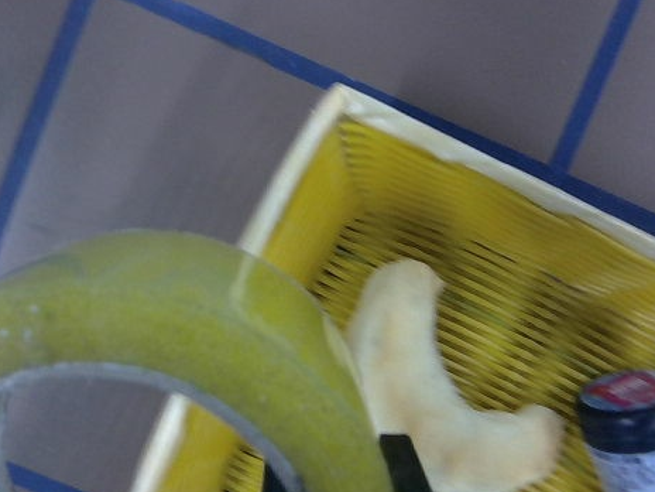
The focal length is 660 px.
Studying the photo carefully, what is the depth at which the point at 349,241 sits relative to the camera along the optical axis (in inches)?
12.29

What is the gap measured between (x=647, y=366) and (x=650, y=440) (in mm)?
56

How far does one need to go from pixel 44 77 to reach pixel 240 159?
10.0 centimetres

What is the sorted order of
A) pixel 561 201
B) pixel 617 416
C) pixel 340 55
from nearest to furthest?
pixel 561 201 → pixel 617 416 → pixel 340 55

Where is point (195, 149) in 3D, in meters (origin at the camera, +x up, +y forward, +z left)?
(0.046, 0.309, 0.063)

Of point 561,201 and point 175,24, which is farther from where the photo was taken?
point 175,24

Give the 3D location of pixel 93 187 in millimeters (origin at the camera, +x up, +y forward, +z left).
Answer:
(28, 307, 111)

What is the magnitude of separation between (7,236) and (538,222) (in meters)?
0.242

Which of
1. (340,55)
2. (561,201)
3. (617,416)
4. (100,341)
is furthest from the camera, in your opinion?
(340,55)

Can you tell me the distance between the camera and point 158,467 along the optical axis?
0.255m

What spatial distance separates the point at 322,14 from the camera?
0.307 m

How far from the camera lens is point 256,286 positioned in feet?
0.422

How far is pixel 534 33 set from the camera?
31.5cm

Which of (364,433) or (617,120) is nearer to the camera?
(364,433)

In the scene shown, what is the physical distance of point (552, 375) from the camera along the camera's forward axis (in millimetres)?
326

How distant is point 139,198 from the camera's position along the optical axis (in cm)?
30.9

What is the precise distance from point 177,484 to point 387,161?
0.530 ft

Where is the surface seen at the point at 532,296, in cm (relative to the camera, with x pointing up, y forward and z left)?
(-2.4, 32.1, -9.8)

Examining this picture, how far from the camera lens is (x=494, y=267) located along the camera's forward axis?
1.041ft

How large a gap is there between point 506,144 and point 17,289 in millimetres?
258

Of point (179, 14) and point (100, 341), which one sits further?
point (179, 14)

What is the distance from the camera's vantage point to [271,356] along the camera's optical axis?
11.1 cm

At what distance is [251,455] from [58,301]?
0.764 feet
